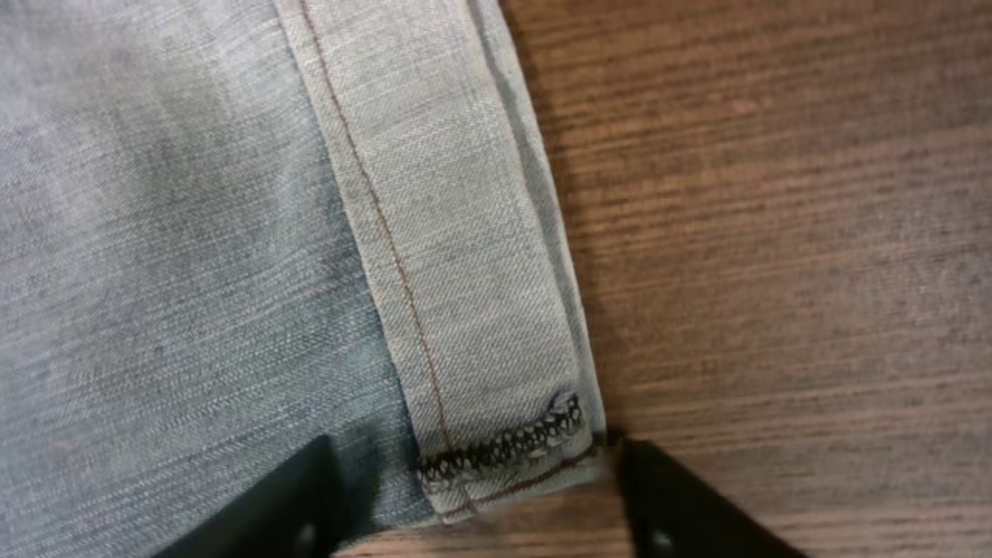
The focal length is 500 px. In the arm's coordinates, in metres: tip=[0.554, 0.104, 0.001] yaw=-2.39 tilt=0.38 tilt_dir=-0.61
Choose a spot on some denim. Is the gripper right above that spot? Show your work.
Denim: pixel (287, 279)
Where the gripper would land: (491, 457)
Offset right in the picture: about -0.041 m
Offset up in the picture: about 0.034 m
Picture right, in the arm's axes = (cos(yaw), sin(yaw)) = (cos(-2.39), sin(-2.39)) = (-0.731, -0.683)
Picture up, in the arm's axes = (-sin(yaw), cos(yaw)) = (0.683, -0.731)
Move = offset right * picture right + offset up * picture up = -0.041 * (-0.731, -0.683) + 0.034 * (0.683, -0.731) = (0.053, 0.003) m
New position = tip + move = (0.554, 0.104) + (0.053, 0.003) = (0.607, 0.107) m
Distance to move = sqrt(0.053^2 + 0.003^2) = 0.053 m
Lined up (within 0.02 m)? 0.053 >= 0.02, so no
